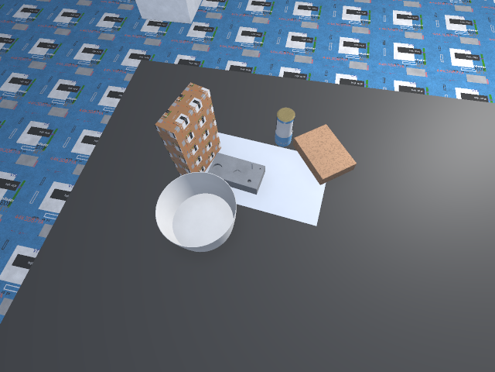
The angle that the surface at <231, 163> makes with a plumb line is 90°.
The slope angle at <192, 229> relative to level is 0°.
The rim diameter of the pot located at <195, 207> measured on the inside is 21 centimeters.
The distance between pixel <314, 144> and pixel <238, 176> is 26 centimeters.
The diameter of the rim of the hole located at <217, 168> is 3 centimeters.
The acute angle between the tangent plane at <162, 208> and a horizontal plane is 83°.
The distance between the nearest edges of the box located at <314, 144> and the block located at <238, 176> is 13 centimeters.
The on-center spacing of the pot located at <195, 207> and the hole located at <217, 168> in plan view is 16 centimeters.
